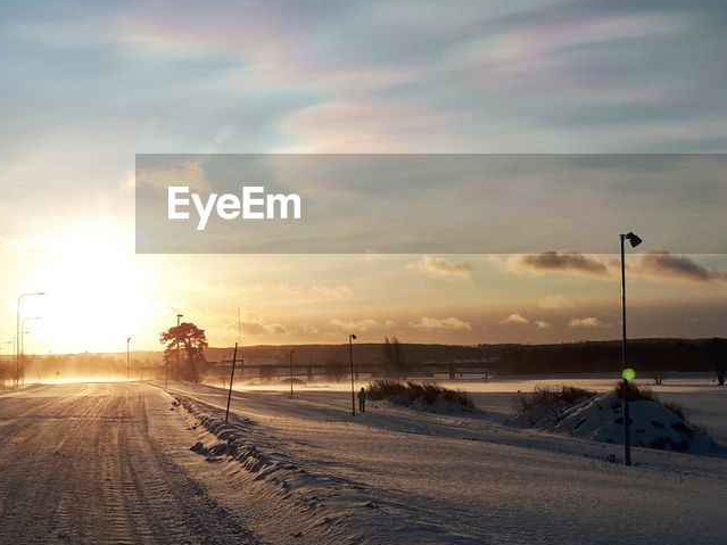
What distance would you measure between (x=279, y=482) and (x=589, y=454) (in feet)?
64.5

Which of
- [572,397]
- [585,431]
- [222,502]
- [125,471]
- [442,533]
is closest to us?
[442,533]

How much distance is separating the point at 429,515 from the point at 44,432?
72.1ft

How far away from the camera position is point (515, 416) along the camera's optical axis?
5804cm

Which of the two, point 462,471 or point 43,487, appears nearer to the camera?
point 43,487

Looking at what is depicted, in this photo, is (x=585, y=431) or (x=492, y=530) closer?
(x=492, y=530)

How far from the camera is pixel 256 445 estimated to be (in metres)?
26.0

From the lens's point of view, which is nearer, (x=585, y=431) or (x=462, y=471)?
(x=462, y=471)

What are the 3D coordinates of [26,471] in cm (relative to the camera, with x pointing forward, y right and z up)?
(2021, -694, -410)

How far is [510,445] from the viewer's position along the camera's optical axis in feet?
117

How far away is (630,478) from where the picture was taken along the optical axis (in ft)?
77.3

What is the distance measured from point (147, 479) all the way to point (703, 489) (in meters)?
12.0

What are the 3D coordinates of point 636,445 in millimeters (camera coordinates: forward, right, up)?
(42192, 11700, -7393)

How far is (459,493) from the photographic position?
17.7 metres

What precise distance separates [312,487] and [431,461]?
8.95 m

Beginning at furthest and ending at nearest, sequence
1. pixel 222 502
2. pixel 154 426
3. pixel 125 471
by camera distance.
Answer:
pixel 154 426
pixel 125 471
pixel 222 502

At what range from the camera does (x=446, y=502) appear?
16080 mm

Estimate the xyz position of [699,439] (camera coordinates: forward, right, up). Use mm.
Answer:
(42106, 14349, -7133)

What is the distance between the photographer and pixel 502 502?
1643 cm

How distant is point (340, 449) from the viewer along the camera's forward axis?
2747 centimetres

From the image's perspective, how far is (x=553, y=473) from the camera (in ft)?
75.8

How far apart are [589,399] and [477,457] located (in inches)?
1110

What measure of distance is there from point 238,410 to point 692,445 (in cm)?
2415
